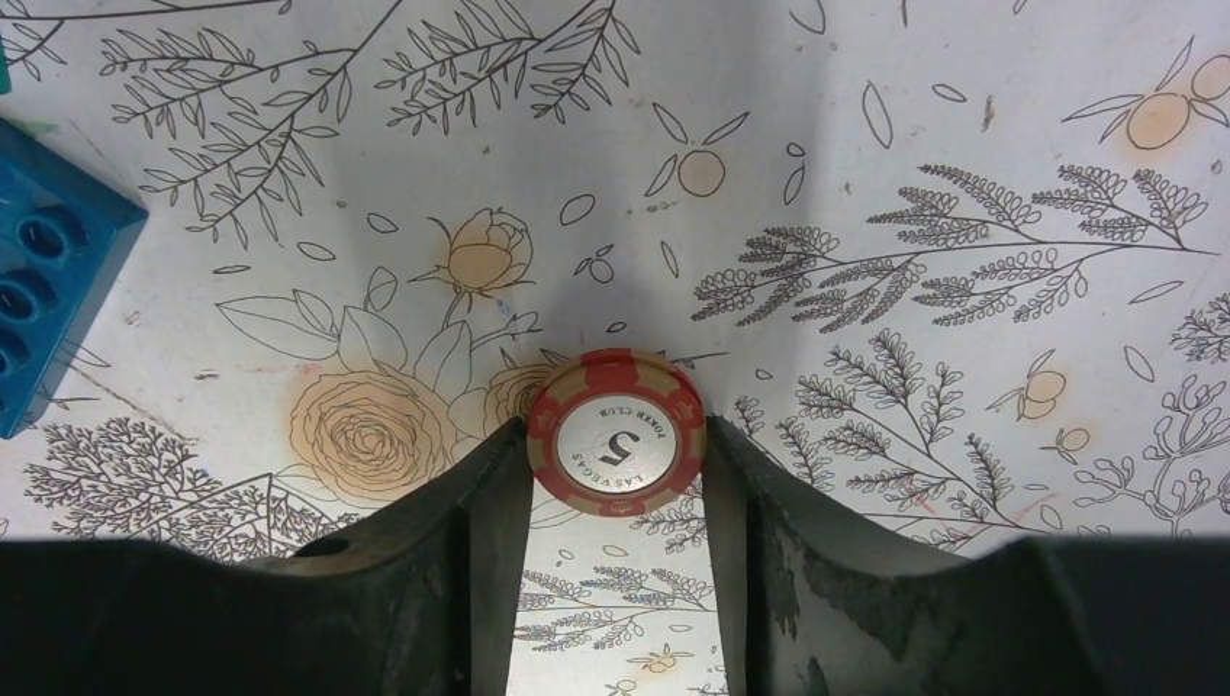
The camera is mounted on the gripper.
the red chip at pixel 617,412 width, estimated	3.8 cm.
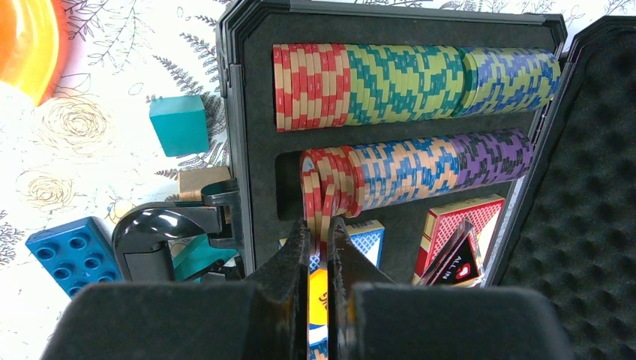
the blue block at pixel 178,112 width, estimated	2.4 cm.
